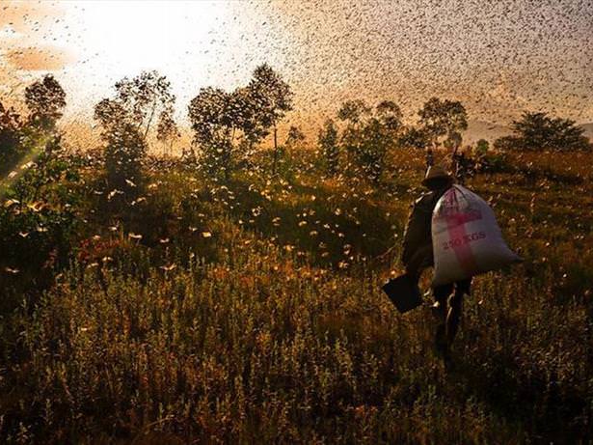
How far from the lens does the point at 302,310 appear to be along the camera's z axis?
21.6 feet

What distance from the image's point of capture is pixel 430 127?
166ft

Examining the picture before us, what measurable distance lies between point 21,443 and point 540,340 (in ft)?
17.4

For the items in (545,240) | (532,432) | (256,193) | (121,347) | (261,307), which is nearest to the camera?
(532,432)

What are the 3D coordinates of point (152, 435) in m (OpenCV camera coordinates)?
(-1.14, 1.69, 4.06)

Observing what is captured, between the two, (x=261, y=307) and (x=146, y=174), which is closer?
(x=261, y=307)

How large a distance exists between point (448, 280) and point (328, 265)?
401 centimetres

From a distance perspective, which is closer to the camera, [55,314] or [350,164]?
[55,314]

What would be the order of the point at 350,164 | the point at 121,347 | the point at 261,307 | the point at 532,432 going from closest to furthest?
the point at 532,432 → the point at 121,347 → the point at 261,307 → the point at 350,164

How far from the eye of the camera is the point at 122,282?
6820 millimetres

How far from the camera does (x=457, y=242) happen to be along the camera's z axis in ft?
16.3

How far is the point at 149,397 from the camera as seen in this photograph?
470cm

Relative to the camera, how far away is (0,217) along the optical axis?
8163mm

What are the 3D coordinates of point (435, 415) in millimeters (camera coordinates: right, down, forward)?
(1244, 1728, 4588)

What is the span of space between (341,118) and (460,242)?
81.7 ft

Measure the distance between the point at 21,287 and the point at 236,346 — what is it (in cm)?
350

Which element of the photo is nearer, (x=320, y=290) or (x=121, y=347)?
(x=121, y=347)

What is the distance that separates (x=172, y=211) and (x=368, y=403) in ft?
25.2

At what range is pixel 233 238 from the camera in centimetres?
987

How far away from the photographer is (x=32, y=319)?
6.14 metres

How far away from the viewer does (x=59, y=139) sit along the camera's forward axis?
891 cm

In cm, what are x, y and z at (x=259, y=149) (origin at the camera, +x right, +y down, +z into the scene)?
(-179, -358, 2501)

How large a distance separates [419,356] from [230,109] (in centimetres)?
1736
